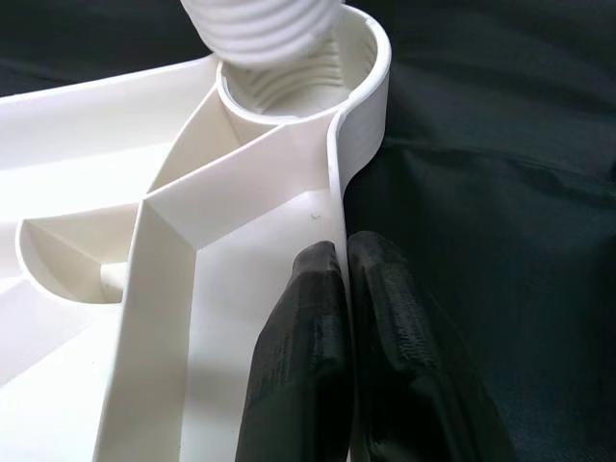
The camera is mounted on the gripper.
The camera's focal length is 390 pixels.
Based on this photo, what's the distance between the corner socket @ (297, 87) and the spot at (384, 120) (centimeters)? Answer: 3.8 centimetres
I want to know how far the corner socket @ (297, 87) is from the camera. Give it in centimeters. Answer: 14.3 centimetres or so.
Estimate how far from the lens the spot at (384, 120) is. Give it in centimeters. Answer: I'd say 12.5 centimetres.
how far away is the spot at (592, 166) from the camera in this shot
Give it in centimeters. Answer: Close to 11.9 centimetres.
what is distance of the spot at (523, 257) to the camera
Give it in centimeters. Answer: It's about 10.9 centimetres away.
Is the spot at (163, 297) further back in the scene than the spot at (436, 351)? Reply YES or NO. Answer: YES
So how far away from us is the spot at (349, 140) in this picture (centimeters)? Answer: About 11.0 centimetres from the camera.
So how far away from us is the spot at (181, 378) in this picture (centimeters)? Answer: 11.5 centimetres.
